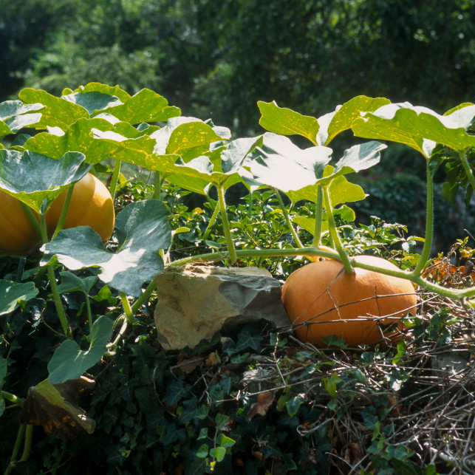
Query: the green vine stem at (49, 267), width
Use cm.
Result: 1.4 cm
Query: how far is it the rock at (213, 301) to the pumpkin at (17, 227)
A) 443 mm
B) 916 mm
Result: A
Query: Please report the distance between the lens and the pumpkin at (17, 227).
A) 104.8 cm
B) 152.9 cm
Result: B
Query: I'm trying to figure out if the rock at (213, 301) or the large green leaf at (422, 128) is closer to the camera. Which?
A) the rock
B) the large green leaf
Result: B
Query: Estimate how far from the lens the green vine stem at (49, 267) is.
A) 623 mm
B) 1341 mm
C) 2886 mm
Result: B
